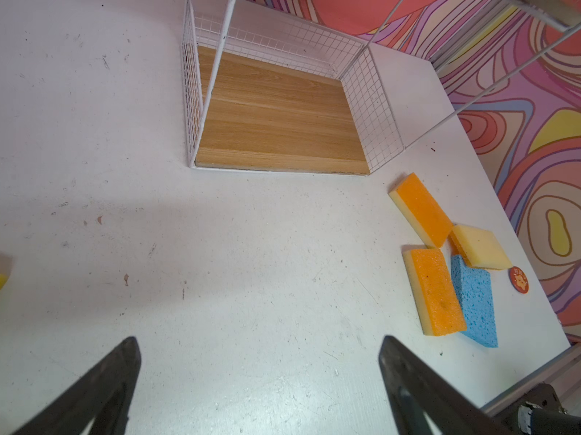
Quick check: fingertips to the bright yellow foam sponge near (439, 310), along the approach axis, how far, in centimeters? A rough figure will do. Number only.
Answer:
20
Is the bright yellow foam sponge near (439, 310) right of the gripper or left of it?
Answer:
right
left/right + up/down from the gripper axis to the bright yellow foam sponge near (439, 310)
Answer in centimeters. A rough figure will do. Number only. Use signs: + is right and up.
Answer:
[27, -19]
